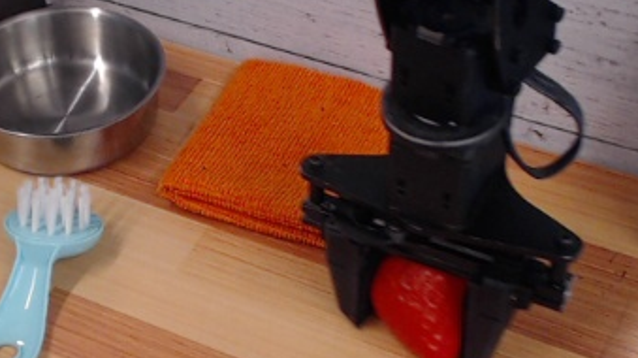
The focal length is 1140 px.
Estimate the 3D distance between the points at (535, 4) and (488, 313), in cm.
11.5
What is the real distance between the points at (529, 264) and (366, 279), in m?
0.064
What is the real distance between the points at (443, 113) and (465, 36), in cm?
2.9
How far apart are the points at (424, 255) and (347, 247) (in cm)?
2.8
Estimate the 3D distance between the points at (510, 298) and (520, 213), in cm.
3.0
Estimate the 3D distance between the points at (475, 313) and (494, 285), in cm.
1.7
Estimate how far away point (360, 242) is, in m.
0.418
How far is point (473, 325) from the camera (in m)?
0.412
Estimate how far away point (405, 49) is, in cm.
35.3
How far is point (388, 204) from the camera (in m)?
0.399
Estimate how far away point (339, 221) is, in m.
0.421
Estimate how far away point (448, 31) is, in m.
0.341
